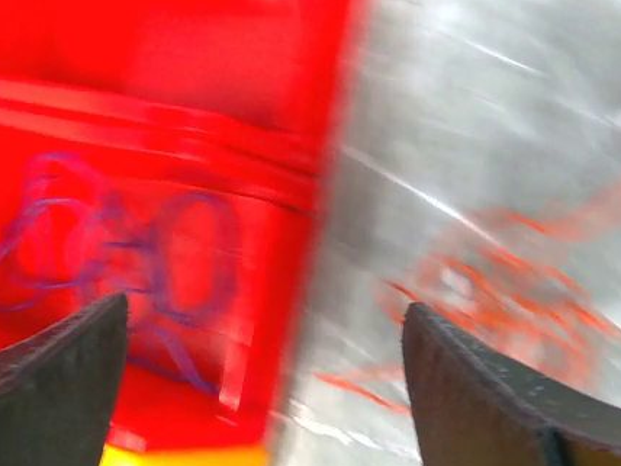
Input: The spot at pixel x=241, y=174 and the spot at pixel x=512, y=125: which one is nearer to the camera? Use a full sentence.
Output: The nearer to the camera, of the spot at pixel x=241, y=174 and the spot at pixel x=512, y=125, is the spot at pixel x=241, y=174.
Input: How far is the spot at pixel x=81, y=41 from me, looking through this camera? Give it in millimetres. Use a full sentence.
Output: The spot at pixel x=81, y=41 has a depth from the camera of 308 mm.
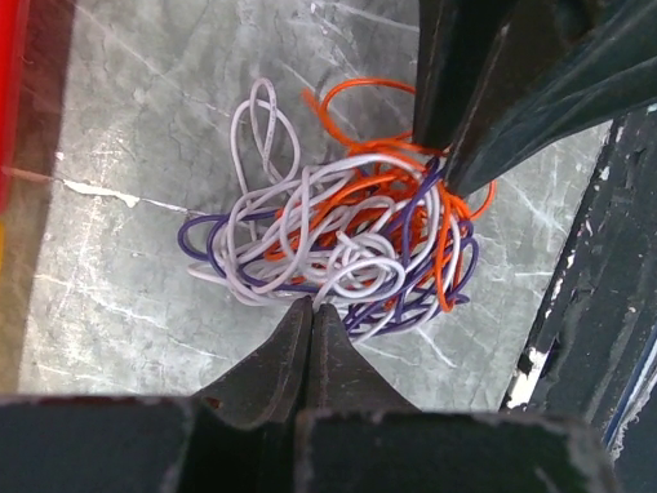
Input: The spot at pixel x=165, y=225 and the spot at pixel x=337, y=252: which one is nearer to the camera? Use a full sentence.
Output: The nearer to the camera, of the spot at pixel x=165, y=225 and the spot at pixel x=337, y=252, is the spot at pixel x=337, y=252.
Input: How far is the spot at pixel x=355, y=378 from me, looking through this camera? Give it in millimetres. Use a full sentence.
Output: The spot at pixel x=355, y=378 has a depth from the camera of 89 mm.
